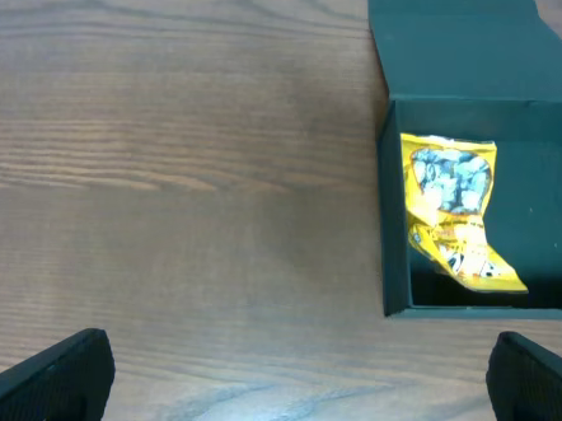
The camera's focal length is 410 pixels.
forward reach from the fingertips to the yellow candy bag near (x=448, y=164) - 29.3 cm
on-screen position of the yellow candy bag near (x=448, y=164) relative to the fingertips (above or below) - Above
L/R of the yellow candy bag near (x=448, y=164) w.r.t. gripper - Right
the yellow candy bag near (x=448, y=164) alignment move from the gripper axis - 14.1 cm right, 6.1 cm down
